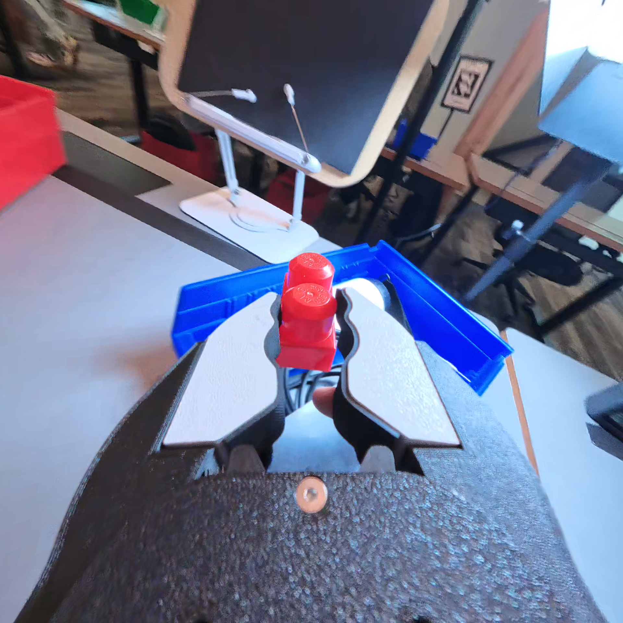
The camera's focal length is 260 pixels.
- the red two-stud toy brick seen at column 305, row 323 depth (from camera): 13 cm
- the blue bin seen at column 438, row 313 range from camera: 34 cm
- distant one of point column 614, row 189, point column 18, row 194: point column 614, row 189
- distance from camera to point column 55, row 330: 26 cm
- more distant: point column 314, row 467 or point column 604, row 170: point column 604, row 170
